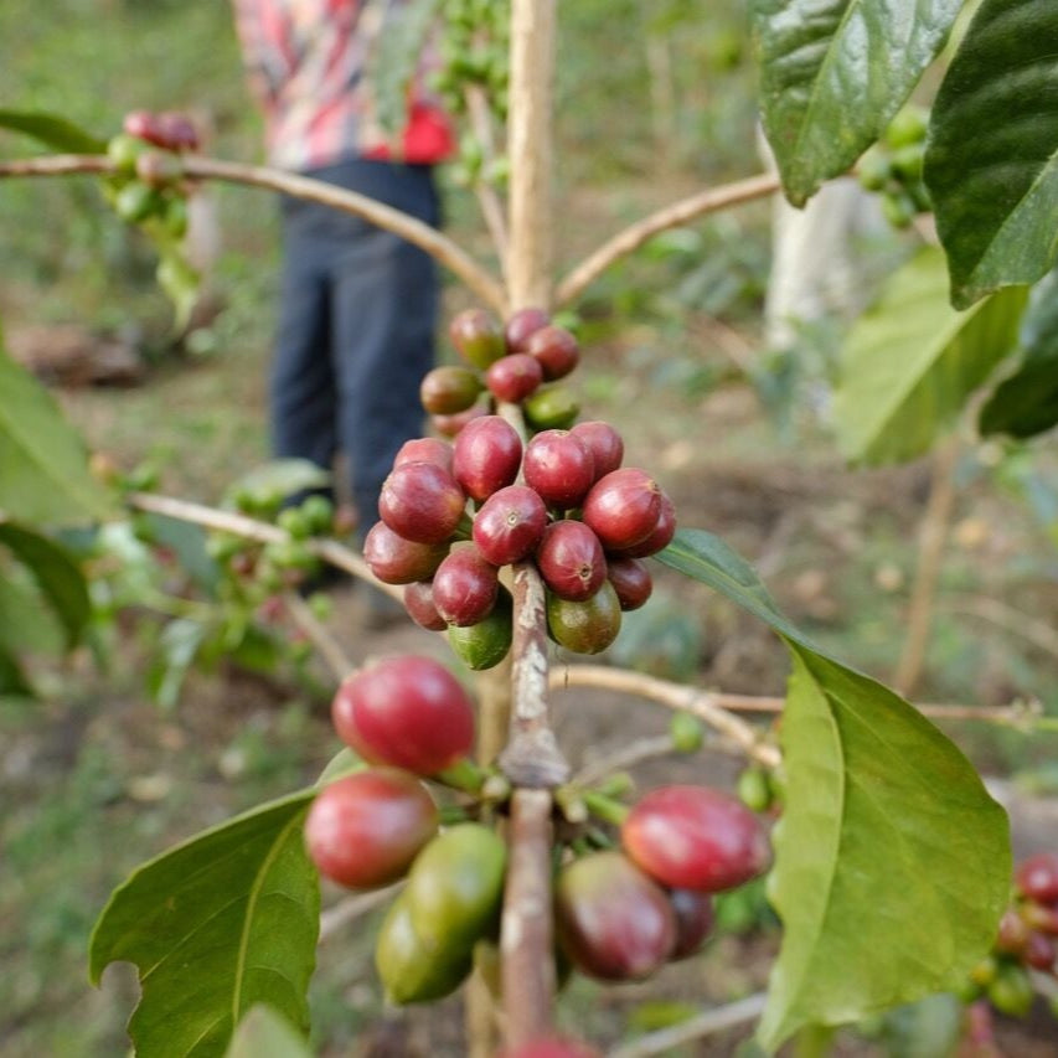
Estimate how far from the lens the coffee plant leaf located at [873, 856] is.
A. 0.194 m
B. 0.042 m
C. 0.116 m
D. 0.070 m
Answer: A.
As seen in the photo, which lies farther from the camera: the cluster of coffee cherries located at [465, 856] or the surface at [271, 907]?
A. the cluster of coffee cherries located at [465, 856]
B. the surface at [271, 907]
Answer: B.
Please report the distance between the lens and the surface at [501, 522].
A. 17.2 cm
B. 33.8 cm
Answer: A.
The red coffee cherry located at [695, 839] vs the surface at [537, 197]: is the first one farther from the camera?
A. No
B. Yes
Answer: A.
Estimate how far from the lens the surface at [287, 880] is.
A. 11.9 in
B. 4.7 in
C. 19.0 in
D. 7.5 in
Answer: D.
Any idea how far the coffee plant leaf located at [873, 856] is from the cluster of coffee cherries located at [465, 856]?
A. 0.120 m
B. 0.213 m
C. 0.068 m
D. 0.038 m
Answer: C.
